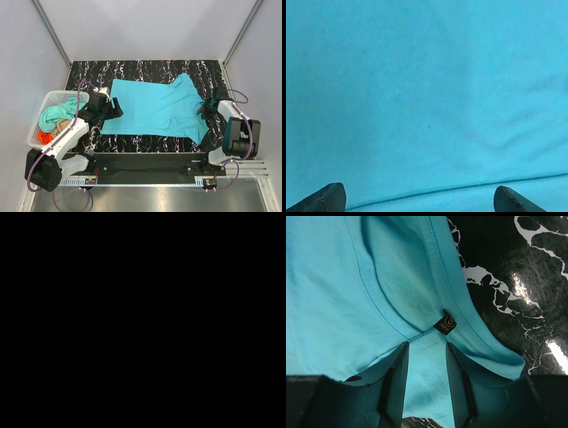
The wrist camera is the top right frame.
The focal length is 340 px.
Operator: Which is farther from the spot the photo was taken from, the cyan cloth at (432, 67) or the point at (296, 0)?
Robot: cyan cloth at (432, 67)
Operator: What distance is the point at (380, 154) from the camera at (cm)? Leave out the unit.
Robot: 25.1
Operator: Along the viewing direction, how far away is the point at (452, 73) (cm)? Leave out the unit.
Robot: 27.1
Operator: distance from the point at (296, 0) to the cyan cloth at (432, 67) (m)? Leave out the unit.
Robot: 0.103
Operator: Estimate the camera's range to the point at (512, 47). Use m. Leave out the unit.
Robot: 0.292
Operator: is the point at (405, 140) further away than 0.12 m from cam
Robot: Yes.
